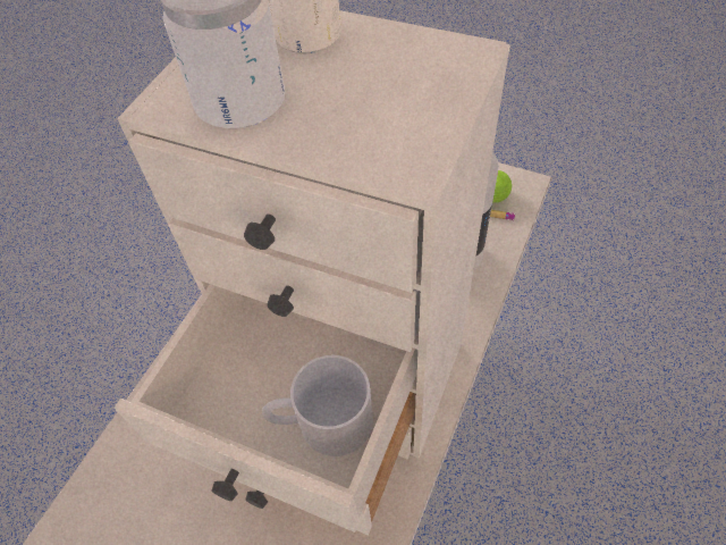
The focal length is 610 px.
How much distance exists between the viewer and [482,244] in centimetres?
108.1

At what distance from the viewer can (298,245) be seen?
0.563 metres

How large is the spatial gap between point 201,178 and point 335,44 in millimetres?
185

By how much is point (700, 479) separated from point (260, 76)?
1515 millimetres

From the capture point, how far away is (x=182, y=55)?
18.51 inches

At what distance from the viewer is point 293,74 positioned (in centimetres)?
56.5

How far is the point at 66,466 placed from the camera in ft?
5.261

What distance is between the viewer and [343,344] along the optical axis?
0.778m

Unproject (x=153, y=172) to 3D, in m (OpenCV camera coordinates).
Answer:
(-0.193, -0.093, 0.563)

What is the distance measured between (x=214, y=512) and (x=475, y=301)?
54.9cm

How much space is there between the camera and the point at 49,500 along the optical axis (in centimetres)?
155.4

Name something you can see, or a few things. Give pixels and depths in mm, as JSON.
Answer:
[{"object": "mug", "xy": [328, 404], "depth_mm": 727}]

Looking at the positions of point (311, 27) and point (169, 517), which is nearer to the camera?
point (311, 27)

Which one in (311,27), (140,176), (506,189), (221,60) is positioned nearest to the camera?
(221,60)

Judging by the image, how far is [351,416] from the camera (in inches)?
28.26

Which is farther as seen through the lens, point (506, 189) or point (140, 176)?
point (140, 176)

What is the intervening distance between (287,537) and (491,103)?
655mm

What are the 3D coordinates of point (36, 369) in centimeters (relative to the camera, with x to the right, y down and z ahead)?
(-94.9, 28.3, 177.6)
